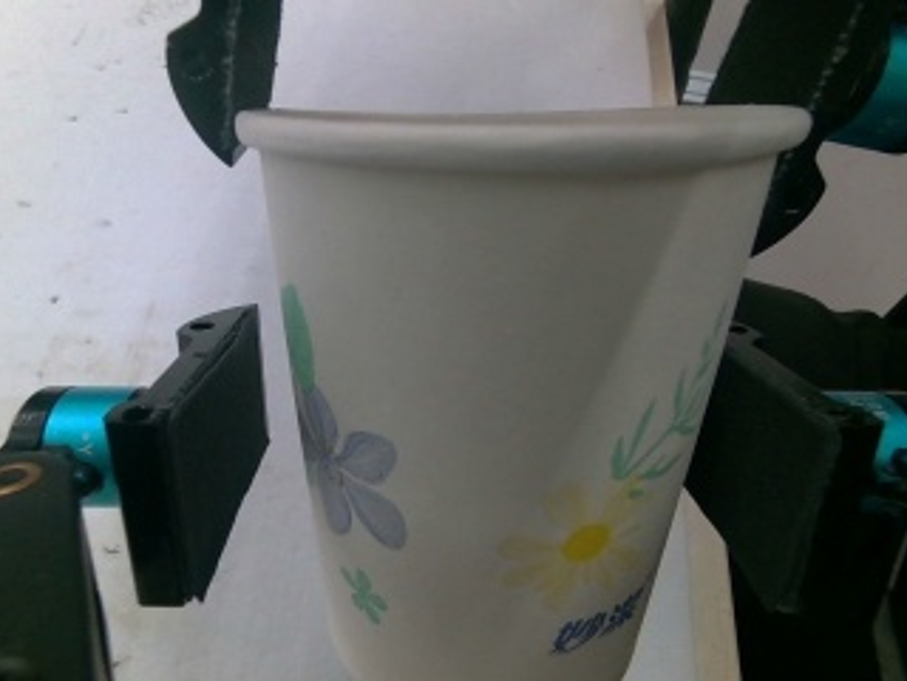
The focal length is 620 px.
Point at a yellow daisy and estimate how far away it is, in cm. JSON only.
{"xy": [588, 554], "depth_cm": 6.4}
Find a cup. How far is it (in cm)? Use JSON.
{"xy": [511, 248], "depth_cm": 4.8}
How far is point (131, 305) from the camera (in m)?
0.20
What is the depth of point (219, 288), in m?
0.20
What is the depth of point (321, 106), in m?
0.24
